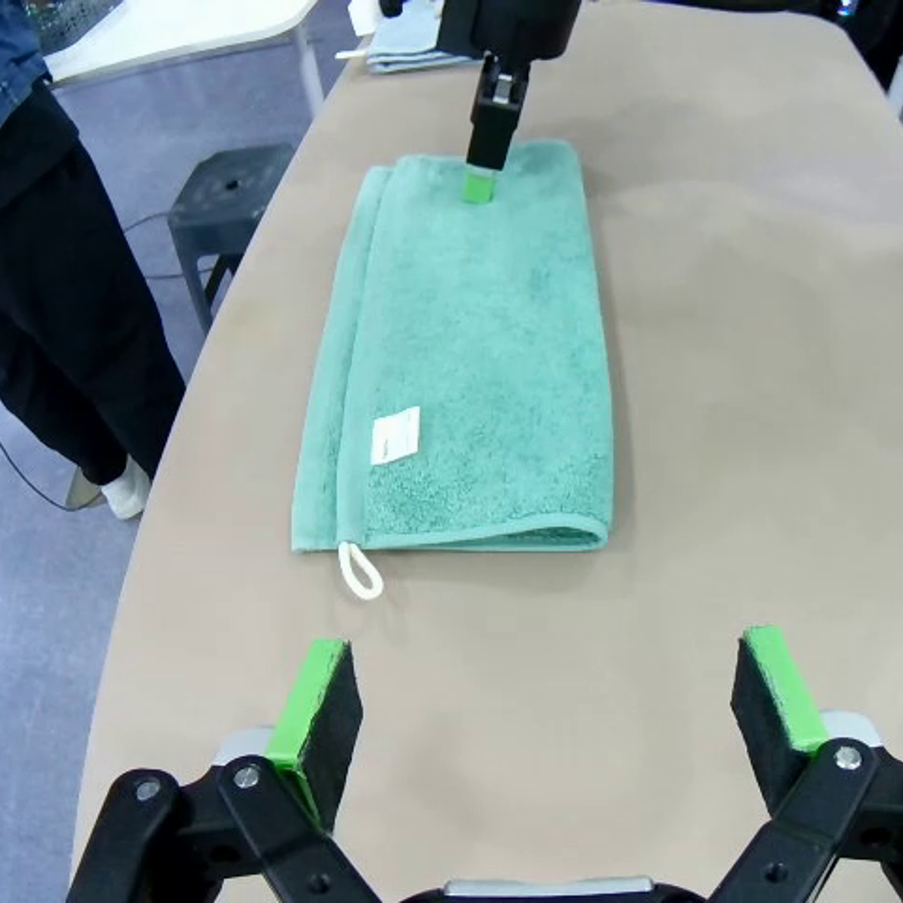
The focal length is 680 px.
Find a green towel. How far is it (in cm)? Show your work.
Location: (475, 360)
Opposite edges: (321, 347), (607, 345)
Size in the image = sqrt((607 - 321)^2 + (347 - 345)^2) = 286 px
Physical size: about 18.6 cm
Distance from the camera = focal length * physical size / size in the image = 680 * 18.6 / 286 = 44.2 cm
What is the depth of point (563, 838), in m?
0.289
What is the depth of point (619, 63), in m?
0.625
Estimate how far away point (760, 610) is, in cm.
34.5
